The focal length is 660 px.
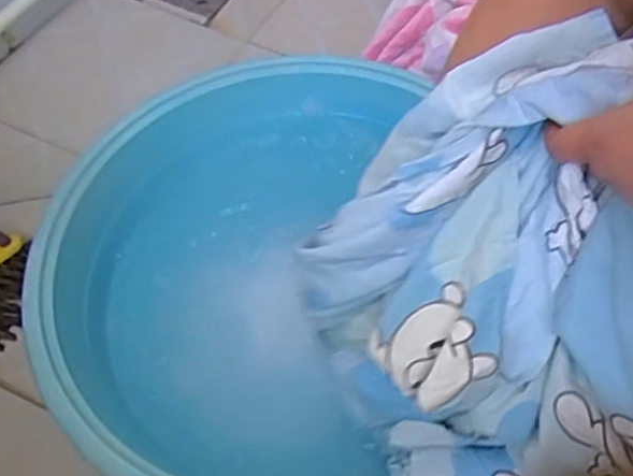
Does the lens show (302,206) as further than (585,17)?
Yes

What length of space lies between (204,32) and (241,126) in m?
0.329

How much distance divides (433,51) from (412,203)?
18.97 inches

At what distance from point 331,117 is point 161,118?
203 mm

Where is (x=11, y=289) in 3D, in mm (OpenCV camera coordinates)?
(-362, 62, 852)

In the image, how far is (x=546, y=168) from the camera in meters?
0.432

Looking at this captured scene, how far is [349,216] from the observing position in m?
0.522

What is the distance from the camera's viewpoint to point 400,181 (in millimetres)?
465

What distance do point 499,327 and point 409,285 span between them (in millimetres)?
74

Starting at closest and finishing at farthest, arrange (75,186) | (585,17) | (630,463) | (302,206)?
(585,17) < (630,463) < (75,186) < (302,206)

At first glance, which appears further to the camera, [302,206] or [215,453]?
[302,206]

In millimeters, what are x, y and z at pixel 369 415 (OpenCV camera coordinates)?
(49, 160, 600)

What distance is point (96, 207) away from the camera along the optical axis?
780 millimetres

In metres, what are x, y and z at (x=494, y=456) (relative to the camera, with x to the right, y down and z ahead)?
(0.137, 0.167, 0.498)

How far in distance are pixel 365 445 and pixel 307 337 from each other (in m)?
0.147

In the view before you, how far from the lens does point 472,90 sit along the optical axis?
1.390 feet

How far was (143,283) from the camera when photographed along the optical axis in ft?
2.573

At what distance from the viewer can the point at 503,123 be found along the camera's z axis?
0.396m

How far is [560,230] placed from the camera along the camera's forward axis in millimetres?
421

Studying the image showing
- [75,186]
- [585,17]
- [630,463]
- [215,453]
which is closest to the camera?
[585,17]

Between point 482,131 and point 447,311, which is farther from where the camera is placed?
point 447,311

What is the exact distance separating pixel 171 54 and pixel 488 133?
2.562 ft

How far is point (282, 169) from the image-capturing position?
0.862m
